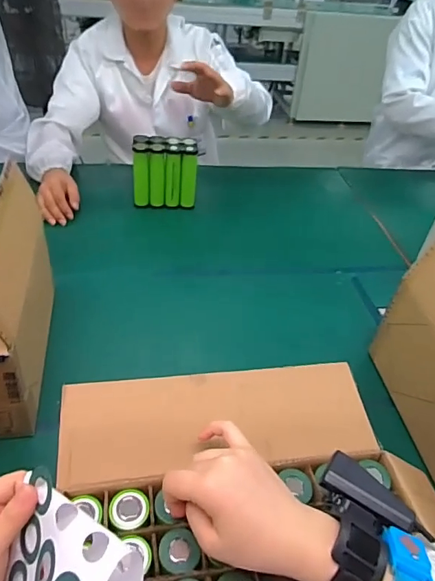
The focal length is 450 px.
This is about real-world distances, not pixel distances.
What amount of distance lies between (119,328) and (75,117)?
69.4 centimetres

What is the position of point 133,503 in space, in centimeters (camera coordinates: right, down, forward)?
(-7.0, 17.7, 37.5)

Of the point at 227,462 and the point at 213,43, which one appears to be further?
the point at 213,43

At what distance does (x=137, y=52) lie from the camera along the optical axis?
45.76 inches

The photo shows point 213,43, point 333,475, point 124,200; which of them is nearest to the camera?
point 333,475

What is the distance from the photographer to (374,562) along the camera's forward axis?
29.7 centimetres

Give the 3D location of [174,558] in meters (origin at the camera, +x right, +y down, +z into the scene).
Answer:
(-0.033, 0.206, 0.347)

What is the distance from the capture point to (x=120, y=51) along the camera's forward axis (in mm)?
1167

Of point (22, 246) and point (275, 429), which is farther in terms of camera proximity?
point (22, 246)

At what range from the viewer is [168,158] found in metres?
0.935

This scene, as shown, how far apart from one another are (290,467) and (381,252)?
2.966ft

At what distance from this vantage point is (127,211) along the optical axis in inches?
39.09

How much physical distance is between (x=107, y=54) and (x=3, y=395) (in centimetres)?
98.6

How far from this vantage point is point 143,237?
3.297 ft

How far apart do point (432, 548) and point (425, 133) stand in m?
1.135

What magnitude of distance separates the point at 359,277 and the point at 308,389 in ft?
1.594

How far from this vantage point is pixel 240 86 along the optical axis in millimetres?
946

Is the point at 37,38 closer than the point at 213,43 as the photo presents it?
No

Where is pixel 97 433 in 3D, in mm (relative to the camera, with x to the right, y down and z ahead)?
(-106, 126, 396)

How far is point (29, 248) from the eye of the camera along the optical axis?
0.586 metres

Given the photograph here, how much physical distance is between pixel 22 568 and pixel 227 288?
0.586m

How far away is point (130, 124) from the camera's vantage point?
1229mm

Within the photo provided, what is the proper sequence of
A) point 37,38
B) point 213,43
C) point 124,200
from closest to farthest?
1. point 124,200
2. point 213,43
3. point 37,38
